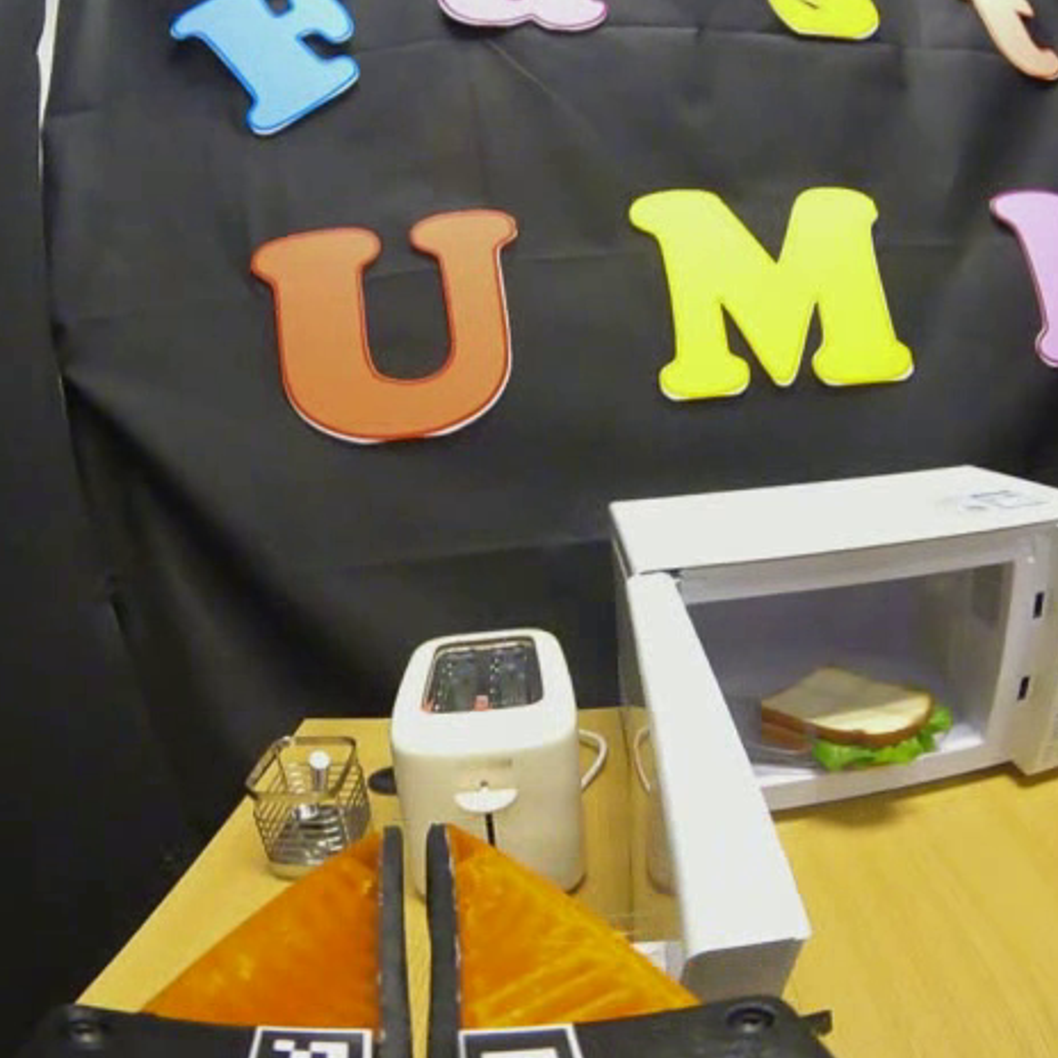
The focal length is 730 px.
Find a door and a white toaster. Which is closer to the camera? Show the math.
Door: pixel (712, 785), depth ≈ 20.1 cm
White toaster: pixel (489, 751), depth ≈ 41.0 cm
Depths: 20.1 < 41.0
Closer: door
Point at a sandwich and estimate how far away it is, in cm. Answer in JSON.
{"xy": [849, 714], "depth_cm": 47.0}
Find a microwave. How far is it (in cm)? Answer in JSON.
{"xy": [913, 568], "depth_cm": 41.0}
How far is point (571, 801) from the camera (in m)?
0.426
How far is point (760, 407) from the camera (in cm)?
79.9
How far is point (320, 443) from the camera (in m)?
0.817
